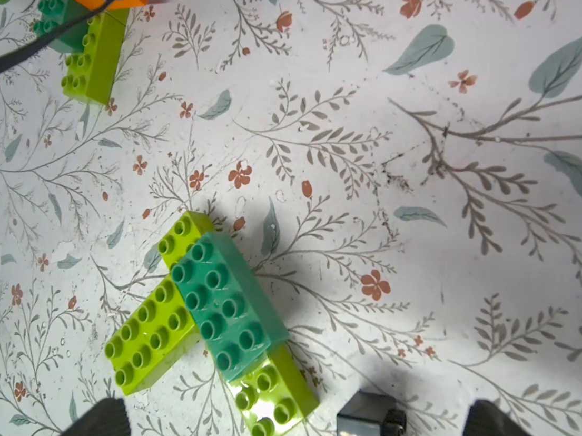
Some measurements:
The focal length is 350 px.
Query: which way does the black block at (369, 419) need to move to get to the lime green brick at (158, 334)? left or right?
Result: left
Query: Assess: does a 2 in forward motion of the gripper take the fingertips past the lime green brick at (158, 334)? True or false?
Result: false
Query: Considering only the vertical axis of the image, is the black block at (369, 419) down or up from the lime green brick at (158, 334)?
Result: down
